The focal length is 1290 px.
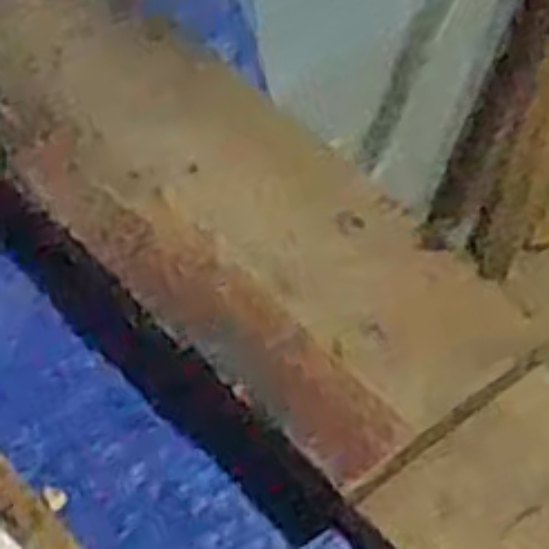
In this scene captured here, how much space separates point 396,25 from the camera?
1.574 m

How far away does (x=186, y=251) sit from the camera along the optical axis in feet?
2.369

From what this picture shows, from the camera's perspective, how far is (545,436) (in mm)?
688

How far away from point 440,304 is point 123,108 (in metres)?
0.238

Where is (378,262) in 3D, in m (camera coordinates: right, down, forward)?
(0.060, -0.007, 0.740)

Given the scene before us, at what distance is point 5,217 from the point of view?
746 millimetres

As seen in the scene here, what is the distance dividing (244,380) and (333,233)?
12.5cm

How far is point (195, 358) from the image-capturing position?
67.4 centimetres

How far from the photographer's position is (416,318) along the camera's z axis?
0.717m

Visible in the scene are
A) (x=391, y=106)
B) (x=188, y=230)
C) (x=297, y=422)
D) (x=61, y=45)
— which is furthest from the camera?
(x=391, y=106)

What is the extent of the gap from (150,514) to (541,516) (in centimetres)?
20.1

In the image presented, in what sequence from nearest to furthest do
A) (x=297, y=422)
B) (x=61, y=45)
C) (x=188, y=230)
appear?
(x=297, y=422) < (x=188, y=230) < (x=61, y=45)

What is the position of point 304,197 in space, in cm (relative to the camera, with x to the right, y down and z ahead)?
(1.8, -4.6, 76.7)

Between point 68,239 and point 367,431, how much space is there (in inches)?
7.77

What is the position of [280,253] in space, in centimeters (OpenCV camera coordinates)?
(0.3, -1.2, 73.2)

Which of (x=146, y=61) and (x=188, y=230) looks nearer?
(x=188, y=230)

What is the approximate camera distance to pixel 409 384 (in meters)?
0.678

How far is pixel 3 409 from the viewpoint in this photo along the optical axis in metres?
0.686

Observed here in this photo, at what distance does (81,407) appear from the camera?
0.693 meters

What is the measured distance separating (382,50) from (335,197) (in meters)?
0.851

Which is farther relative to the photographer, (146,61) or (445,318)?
(146,61)

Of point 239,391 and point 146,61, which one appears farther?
point 146,61

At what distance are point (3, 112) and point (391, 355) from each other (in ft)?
0.912
